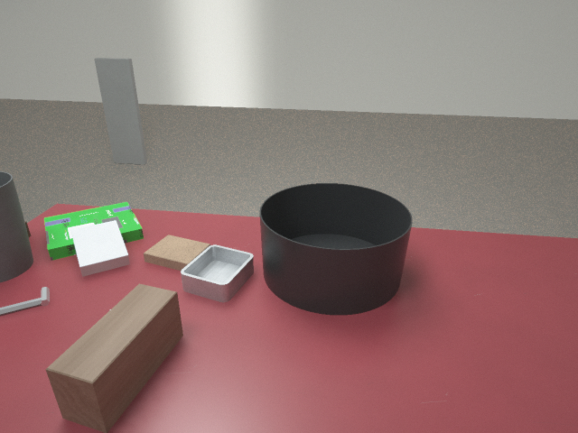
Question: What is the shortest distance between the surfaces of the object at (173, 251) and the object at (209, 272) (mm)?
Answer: ~11 millimeters

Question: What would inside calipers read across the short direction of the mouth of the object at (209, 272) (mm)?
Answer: ~57 millimeters

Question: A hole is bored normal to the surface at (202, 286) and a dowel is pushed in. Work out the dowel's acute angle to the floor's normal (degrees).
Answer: ~90 deg

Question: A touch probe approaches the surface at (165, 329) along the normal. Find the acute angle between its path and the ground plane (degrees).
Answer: ~0 deg

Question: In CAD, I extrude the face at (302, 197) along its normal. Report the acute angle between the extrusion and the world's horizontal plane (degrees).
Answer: ~2 deg

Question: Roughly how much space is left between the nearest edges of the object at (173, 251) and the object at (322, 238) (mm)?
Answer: ~78 millimeters

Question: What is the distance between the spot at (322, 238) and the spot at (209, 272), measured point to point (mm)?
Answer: ~170 millimeters

